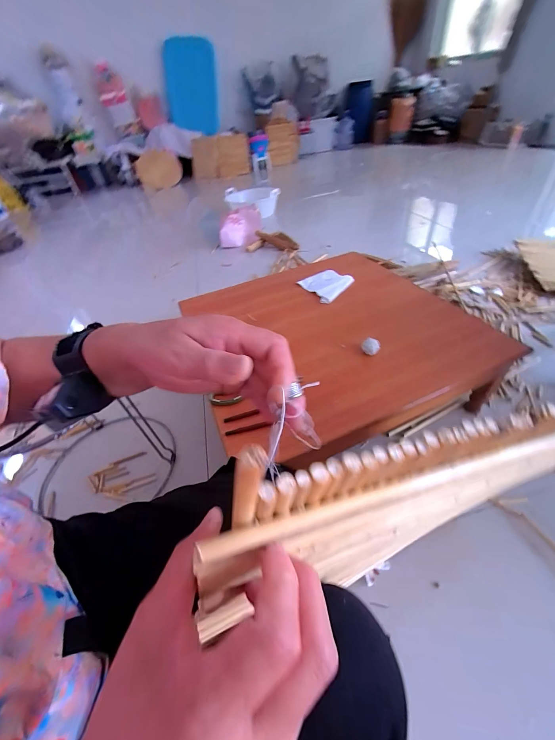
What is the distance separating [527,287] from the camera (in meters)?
1.20

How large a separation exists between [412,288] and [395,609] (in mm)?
794

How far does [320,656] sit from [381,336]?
0.66 m

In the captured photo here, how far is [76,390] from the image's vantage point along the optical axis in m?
0.23

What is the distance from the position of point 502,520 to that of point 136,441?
0.93 meters

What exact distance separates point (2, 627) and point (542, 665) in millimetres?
695

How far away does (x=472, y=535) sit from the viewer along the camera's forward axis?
57.3 centimetres

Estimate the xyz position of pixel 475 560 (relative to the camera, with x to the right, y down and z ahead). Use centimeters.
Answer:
(37.9, 36.4, 54.6)

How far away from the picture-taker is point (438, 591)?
1.711 ft

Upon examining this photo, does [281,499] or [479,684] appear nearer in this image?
[281,499]

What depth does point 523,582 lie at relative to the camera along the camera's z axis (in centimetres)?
51.4

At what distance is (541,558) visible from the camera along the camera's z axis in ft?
1.75

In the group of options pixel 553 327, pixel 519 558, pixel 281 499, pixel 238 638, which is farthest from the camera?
pixel 553 327

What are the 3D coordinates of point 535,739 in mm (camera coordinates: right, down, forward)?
(346, 494, 383)

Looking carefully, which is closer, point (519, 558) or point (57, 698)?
point (57, 698)

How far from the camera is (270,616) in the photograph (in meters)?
0.11

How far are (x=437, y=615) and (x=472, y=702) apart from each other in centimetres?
9.9

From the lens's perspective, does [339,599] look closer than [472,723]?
Yes

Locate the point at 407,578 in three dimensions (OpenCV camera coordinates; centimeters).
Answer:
(24.3, 39.1, 53.7)

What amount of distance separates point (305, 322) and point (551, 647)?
0.77m

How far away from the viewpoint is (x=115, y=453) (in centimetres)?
84.9

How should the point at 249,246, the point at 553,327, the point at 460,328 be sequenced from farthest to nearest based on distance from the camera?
the point at 249,246 > the point at 553,327 > the point at 460,328

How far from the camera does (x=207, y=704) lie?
3.89 inches
